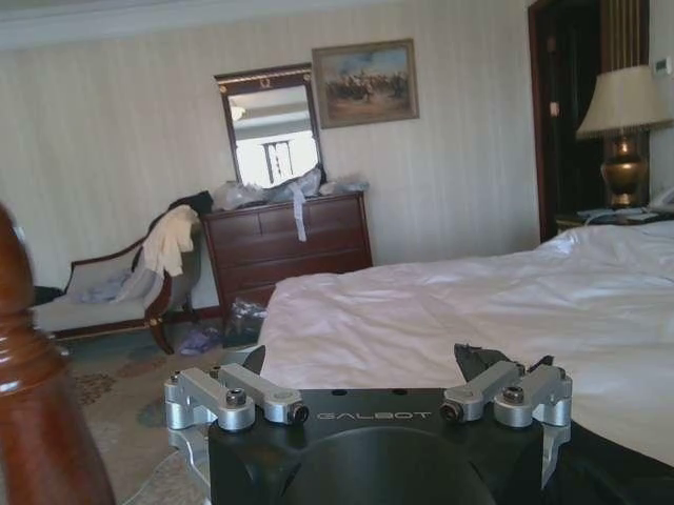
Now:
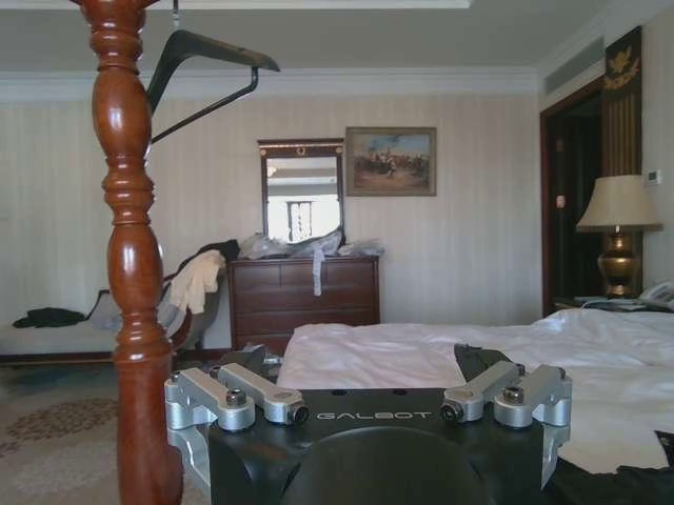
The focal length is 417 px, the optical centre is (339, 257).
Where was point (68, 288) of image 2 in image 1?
[38, 264]
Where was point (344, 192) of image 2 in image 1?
[319, 124]
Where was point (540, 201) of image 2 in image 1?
[532, 110]
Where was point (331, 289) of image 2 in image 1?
[316, 233]
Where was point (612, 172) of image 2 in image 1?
[614, 65]
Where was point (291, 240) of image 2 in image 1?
[270, 184]
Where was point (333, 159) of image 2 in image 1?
[302, 88]
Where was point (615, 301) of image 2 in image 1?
[622, 212]
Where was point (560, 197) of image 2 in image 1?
[553, 104]
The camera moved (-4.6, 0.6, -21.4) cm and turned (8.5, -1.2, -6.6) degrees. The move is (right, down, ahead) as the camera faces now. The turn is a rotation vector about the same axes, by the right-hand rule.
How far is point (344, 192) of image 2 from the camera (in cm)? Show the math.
Match in image 1: (319, 124)
Lens distortion: small
Without the rotation = (319, 124) rotated by (-8.5, 1.2, 6.6) degrees = (340, 189)
Disparity in x = 340 - 344 = -4 px, too small to triangulate
Depth by eye: about 372.3 cm
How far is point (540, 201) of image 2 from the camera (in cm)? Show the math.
Match in image 1: (532, 110)
Lens distortion: small
Without the rotation = (532, 110) rotated by (-8.5, 1.2, 6.6) degrees = (547, 198)
Disparity in x = 547 - 540 = 7 px, too small to triangulate
Depth by eye: about 383.1 cm
